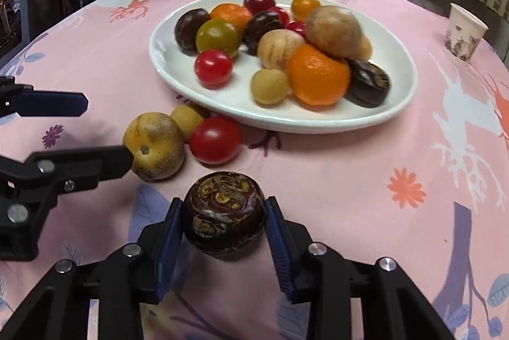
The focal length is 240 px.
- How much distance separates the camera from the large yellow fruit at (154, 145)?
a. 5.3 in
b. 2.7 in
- a.
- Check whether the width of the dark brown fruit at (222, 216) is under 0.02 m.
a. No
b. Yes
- a.
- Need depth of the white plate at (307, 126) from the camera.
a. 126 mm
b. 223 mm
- a.
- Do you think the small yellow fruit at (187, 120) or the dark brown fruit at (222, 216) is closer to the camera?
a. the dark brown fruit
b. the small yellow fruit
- a.
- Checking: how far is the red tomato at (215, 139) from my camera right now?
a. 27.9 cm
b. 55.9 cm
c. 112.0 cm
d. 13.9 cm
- d.
